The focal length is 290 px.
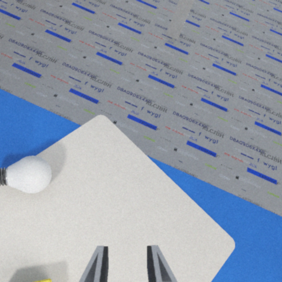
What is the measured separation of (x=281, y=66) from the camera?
233.6 cm

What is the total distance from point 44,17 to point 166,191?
1931 mm

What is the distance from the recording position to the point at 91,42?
196.8 cm

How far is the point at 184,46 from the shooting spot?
218.3cm

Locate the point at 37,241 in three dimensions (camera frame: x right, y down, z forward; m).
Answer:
(-0.138, 0.134, 0.376)

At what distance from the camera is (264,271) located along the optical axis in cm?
43.5

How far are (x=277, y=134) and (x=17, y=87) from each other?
1.650 metres

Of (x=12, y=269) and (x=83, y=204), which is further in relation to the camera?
(x=83, y=204)

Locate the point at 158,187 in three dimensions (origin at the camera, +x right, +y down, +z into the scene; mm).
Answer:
(27, 75, 462)

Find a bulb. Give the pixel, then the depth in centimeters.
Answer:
[22,175], 36.9 centimeters

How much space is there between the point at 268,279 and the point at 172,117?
1.395 metres

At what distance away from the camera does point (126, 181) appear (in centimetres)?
45.3

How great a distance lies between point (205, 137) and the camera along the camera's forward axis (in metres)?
1.763

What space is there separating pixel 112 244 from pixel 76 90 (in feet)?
4.692

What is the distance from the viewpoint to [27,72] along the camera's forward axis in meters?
1.695

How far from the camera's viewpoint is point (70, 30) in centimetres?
197.7
